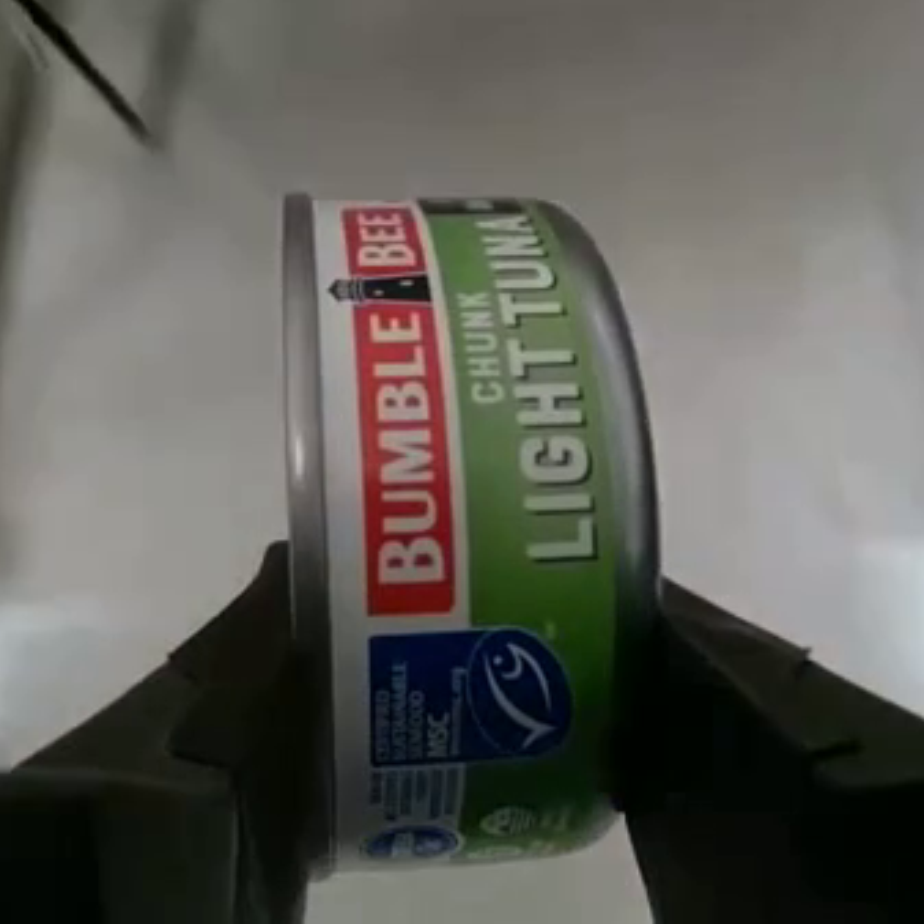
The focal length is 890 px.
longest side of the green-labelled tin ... 7 cm
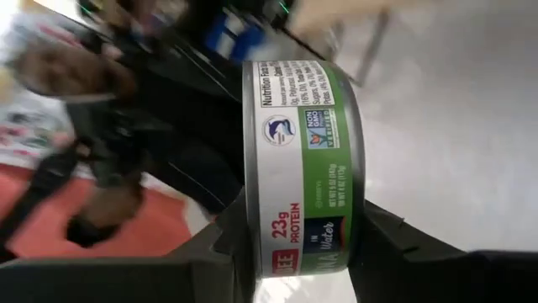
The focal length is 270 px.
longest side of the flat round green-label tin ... 7 cm
